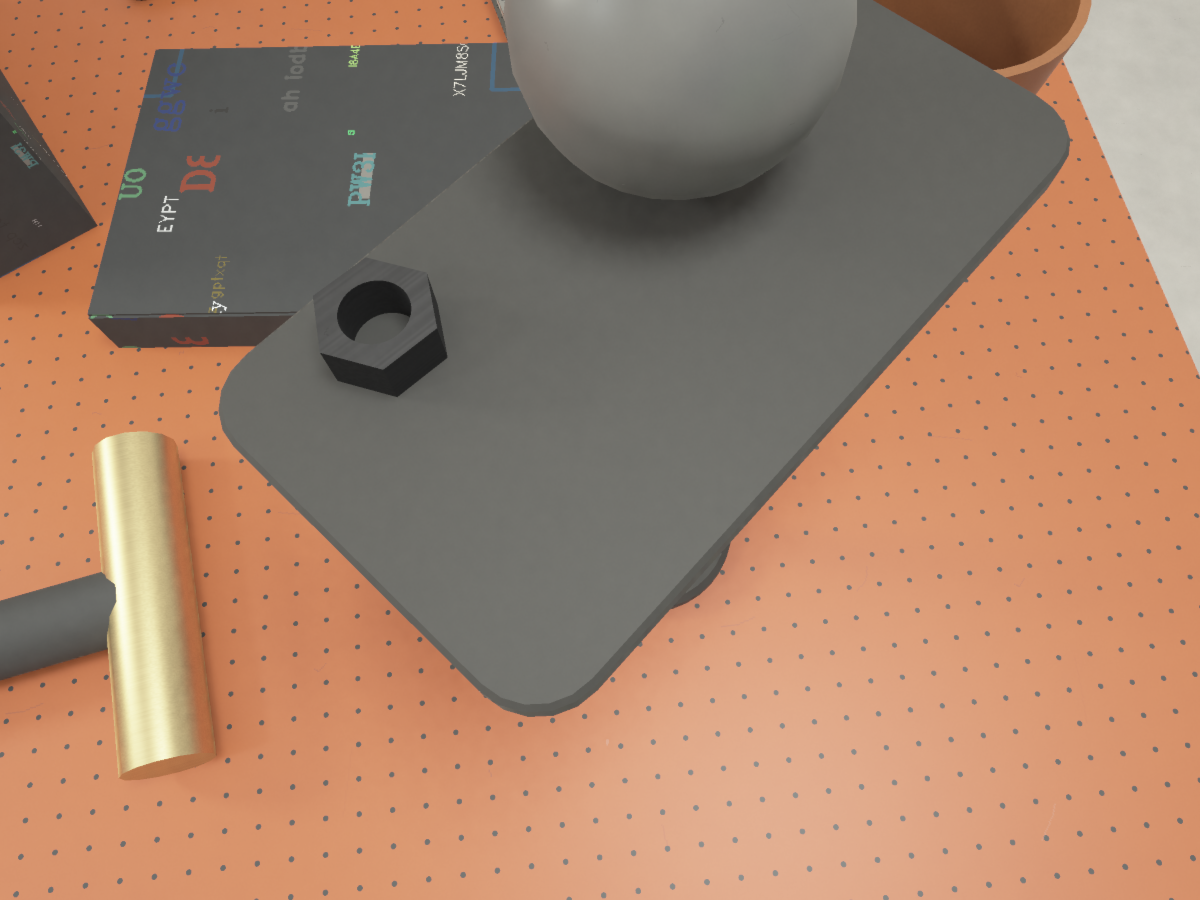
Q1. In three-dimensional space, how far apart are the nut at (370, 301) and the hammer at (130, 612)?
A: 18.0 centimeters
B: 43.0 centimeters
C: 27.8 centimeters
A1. A

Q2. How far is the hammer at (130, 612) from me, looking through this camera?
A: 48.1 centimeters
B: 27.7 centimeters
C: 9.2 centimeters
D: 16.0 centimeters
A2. B

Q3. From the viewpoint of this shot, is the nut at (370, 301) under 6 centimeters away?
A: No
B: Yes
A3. A

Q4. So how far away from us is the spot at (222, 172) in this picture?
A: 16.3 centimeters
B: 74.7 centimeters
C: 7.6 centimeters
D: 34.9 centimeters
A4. D

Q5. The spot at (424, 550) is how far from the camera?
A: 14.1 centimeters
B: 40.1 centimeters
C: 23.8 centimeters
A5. A

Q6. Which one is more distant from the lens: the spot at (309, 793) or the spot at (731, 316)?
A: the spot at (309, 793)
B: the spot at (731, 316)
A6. A

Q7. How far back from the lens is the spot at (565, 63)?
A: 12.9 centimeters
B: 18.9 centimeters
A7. A

